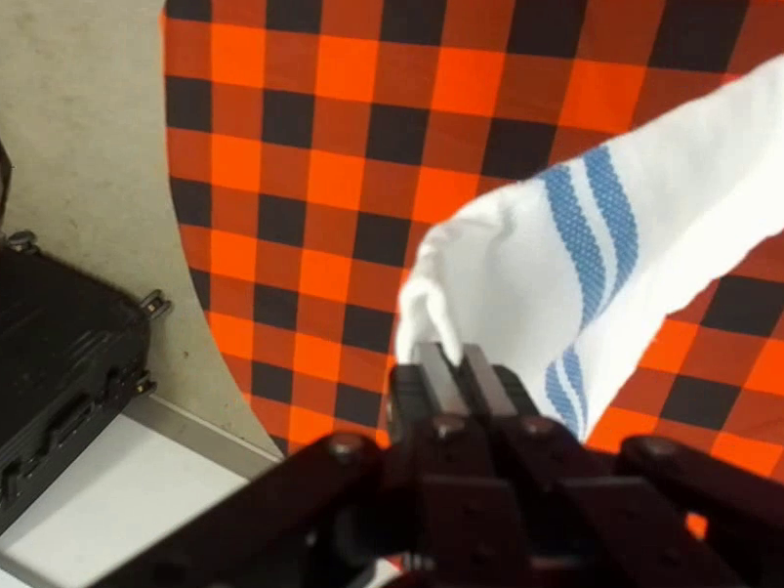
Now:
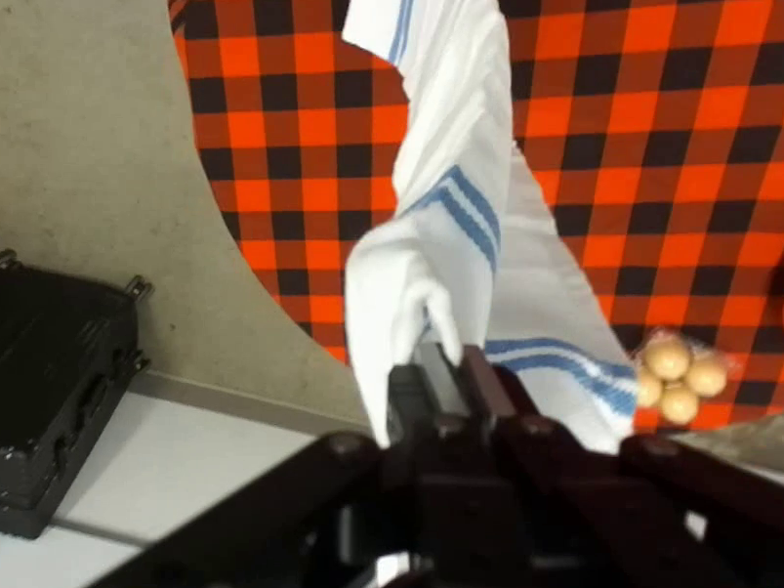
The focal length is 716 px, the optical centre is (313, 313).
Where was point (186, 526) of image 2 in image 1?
on the gripper
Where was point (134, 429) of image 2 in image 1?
[117, 459]
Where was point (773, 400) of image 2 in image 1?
out of view
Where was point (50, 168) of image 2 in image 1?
[83, 152]
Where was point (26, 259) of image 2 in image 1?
[45, 245]
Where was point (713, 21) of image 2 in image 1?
out of view
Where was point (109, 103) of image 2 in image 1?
[157, 91]
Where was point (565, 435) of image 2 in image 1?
on the gripper
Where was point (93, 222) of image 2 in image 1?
[119, 220]
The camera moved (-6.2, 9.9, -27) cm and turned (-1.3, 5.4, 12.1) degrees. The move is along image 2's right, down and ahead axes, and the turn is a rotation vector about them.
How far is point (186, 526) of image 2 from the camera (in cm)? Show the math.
Same point in image 1: it moves with the camera, so can't triangulate
Depth ~ 10.0 cm
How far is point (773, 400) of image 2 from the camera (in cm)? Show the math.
Same point in image 1: out of view, so can't triangulate
Depth ~ 86.7 cm
